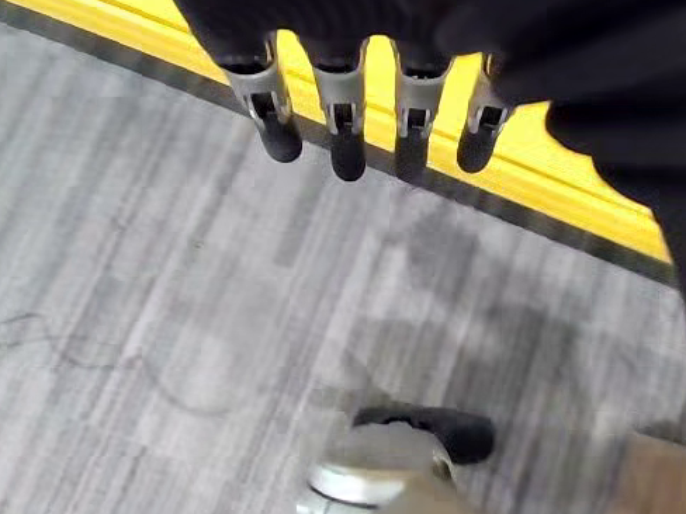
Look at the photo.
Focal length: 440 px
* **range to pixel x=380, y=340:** 59.8 centimeters.
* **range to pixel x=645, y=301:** 57.6 centimeters.
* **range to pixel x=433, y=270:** 60.8 centimeters.
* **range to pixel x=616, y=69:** 6.9 centimeters.
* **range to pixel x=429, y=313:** 59.9 centimeters.
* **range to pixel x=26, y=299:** 64.6 centimeters.
